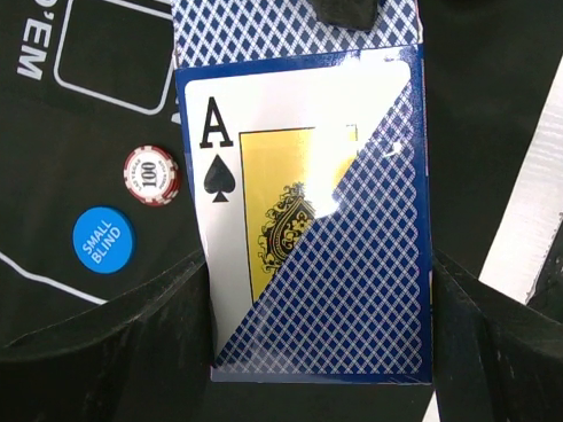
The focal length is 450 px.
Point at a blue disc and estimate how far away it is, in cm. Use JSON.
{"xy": [102, 231], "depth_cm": 33.7}
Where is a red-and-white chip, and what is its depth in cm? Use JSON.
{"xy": [150, 167], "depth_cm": 31.8}
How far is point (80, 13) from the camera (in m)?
0.33
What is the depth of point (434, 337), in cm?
12.1
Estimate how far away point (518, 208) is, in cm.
28.7
